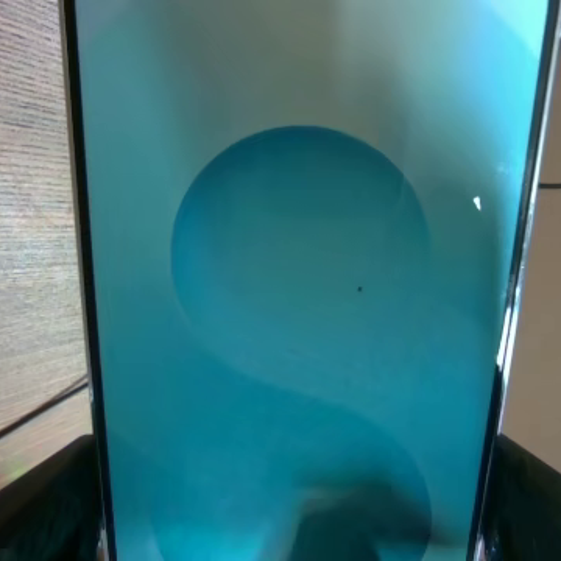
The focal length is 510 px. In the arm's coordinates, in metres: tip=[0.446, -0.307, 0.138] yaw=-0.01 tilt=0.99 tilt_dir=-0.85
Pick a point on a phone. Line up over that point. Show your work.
Phone: at (307, 133)
Spot straight below the gripper: (287, 460)
Gap right in the picture ~ 0.032 m
Gap up in the picture ~ 0.041 m
Picture right, in the arm's axes = (cos(yaw), sin(yaw)) = (cos(-0.01), sin(-0.01)) = (1.000, -0.010)
Picture up, in the arm's axes = (-sin(yaw), cos(yaw)) = (0.010, 1.000)
Move = gap right * picture right + gap up * picture up = 0.032 * (1.000, -0.010) + 0.041 * (0.010, 1.000) = (0.032, 0.041) m
New position = tip + move = (0.446, -0.307) + (0.032, 0.041) = (0.478, -0.266) m
Length of the move = sqrt(0.032**2 + 0.041**2) = 0.052 m
Lined up before moving (within 0.02 m)? 0.052 >= 0.02, so no
